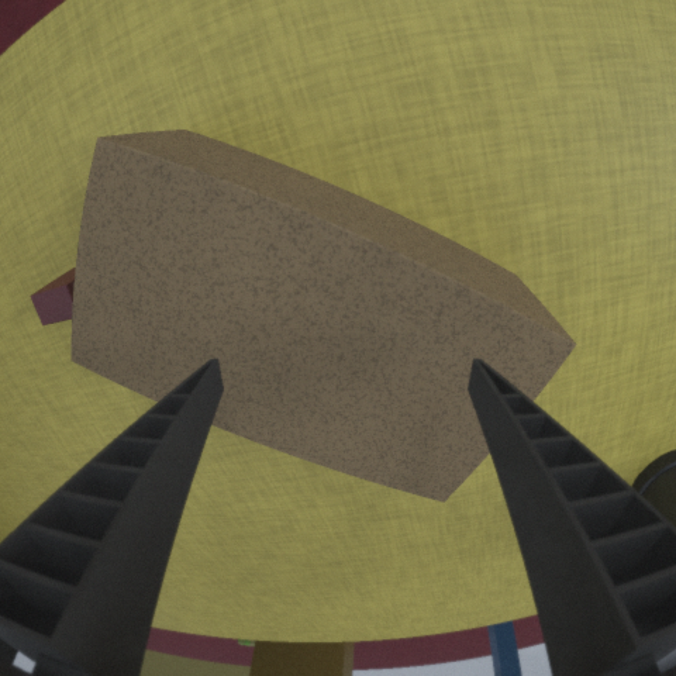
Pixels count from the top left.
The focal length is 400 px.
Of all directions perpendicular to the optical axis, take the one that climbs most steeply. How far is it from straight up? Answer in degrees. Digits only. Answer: 61
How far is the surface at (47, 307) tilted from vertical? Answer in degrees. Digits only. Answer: 90
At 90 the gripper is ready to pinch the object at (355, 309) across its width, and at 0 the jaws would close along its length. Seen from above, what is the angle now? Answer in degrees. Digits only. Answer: 24
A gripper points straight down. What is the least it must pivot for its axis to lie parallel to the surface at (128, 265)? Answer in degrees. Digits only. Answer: 90
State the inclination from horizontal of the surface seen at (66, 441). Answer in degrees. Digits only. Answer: 0
